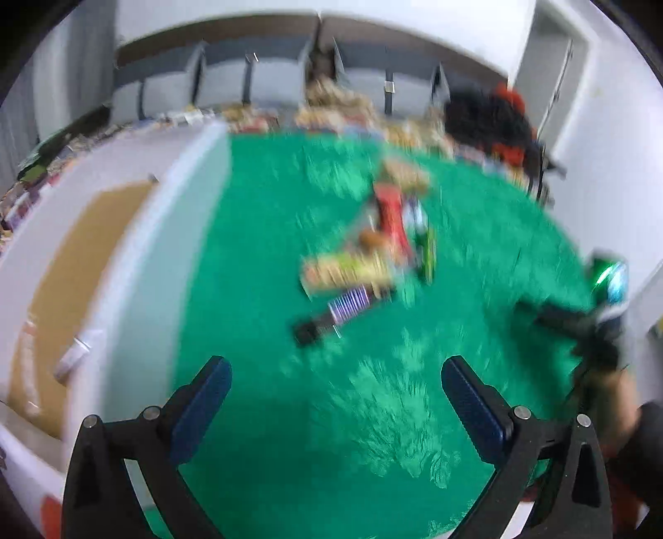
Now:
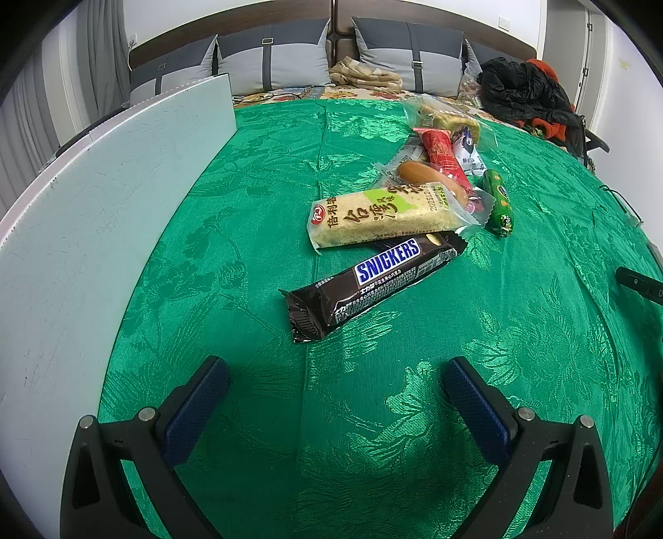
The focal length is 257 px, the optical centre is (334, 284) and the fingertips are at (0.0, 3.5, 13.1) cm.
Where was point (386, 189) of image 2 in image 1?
[349, 254]
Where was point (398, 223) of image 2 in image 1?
[356, 282]
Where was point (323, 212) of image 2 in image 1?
[311, 271]
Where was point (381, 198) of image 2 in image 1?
[346, 264]
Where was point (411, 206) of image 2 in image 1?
[364, 272]
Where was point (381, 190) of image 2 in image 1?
[346, 255]
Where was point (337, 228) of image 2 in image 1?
[320, 283]
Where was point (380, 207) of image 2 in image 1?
[346, 271]
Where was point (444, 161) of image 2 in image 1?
[392, 226]
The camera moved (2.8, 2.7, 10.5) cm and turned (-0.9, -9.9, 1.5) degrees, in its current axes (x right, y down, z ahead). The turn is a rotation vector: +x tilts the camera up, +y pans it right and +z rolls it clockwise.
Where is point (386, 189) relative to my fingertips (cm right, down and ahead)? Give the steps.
Same point in image 1: (349, 254)
Lens distortion: too large to triangulate
Depth by eye ~ 14.4 cm
Right of the camera ~ 3.1 cm
Down from the camera ~ -5.7 cm
Offset = (right, down, depth) - fingertips = (3.1, -5.7, 14.4) - (0.0, 3.5, 13.1) = (3.1, -9.2, 1.3) cm
Would the fingertips close on that exact spot? no
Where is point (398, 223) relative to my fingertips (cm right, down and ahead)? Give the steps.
Same point in image 1: (356, 282)
Lens distortion: small
With the camera's turn undone = (356, 282) rotated by (0.9, 9.9, -1.5) degrees = (402, 277)
Parallax in y = 277 - 223 = 54 px
Pixels from centre = 277 - 284 = -7 px
Depth = (focal length * move down - pixels from centre * move ahead) / parallax = (257 * 2.7 - (-7) * 10.5) / 54 = (693.9 - (-73.5)) / 54 = 767.4 / 54 = 14.2 cm
Right of the camera ~ 3.7 cm
Down from the camera ~ -3.6 cm
Offset = (right, down, depth) - fingertips = (3.7, -3.6, 14.2) - (0.0, 3.5, 13.1) = (3.7, -7.1, 1.1) cm
Would the fingertips close on that exact spot? no
